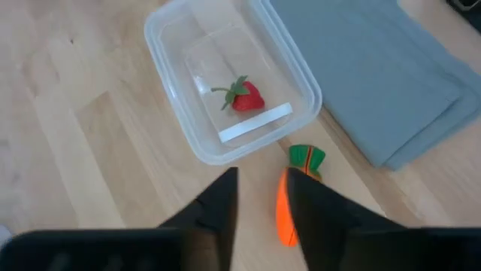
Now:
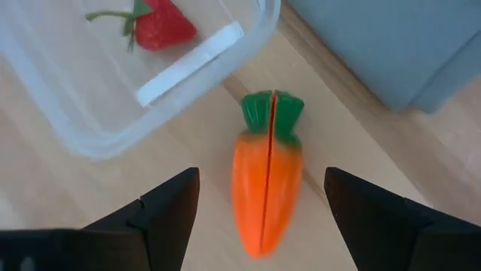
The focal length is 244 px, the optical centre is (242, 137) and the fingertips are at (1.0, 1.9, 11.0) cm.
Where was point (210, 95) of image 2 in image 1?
[269, 145]
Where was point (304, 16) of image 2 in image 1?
[332, 112]
